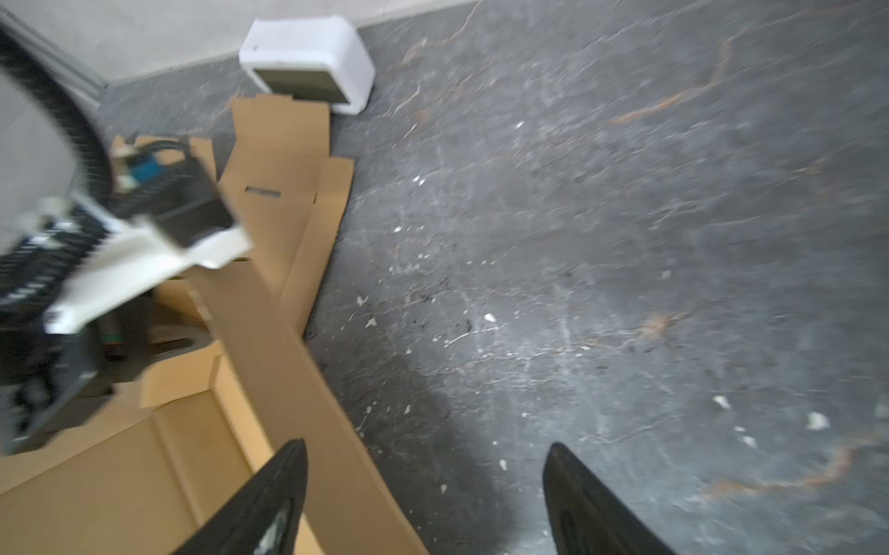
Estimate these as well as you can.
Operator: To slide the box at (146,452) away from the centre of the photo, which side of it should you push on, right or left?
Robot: right
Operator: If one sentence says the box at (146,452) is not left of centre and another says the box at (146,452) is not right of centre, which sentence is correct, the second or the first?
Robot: the second
